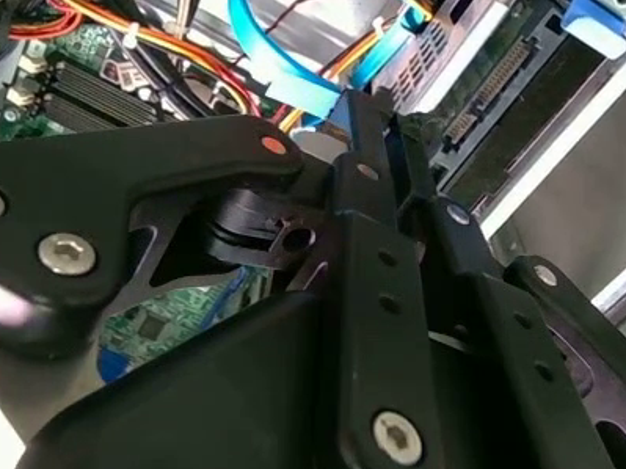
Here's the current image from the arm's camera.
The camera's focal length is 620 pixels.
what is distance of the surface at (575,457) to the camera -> Approx. 74 mm
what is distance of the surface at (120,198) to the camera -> Approx. 83 mm
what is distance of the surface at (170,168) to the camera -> Approx. 93 mm
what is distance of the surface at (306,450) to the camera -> Approx. 69 mm
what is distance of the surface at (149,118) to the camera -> Approx. 323 mm
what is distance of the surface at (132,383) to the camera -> Approx. 68 mm
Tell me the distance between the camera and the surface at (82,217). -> Approx. 77 mm
